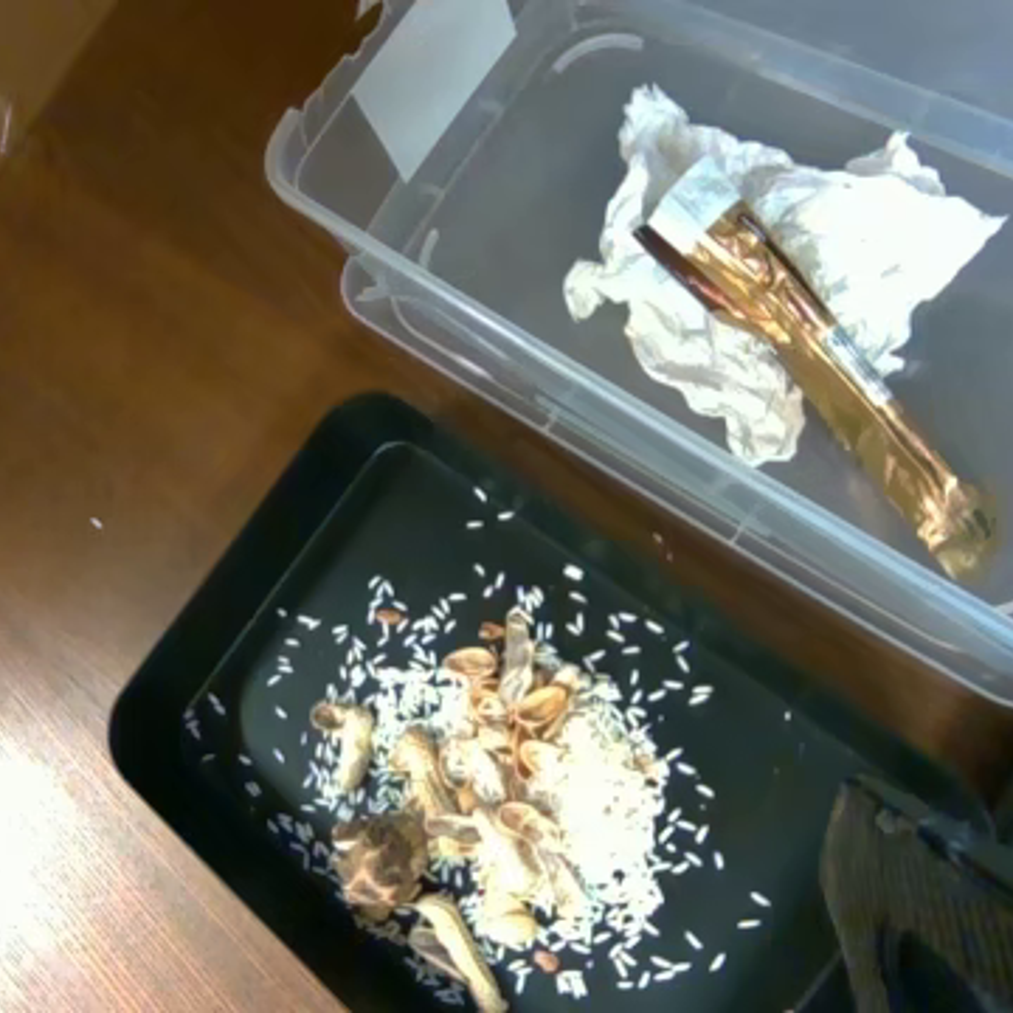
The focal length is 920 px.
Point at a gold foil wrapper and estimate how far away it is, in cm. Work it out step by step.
Location: (735, 268)
Edges: (703, 235), (992, 546)
Apparent size = sqrt((992 - 703)^2 + (546 - 235)^2) = 425 px
Actual size ≈ 14.3 cm
Depth = focal length * actual size / apparent size = 920 * 14.3 / 425 = 31.0 cm
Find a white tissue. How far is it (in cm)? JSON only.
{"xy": [879, 237], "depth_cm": 32.1}
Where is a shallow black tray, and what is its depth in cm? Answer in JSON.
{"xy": [372, 502], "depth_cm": 39.8}
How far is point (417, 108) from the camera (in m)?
0.38
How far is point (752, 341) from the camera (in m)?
0.34
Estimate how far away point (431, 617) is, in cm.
37.8
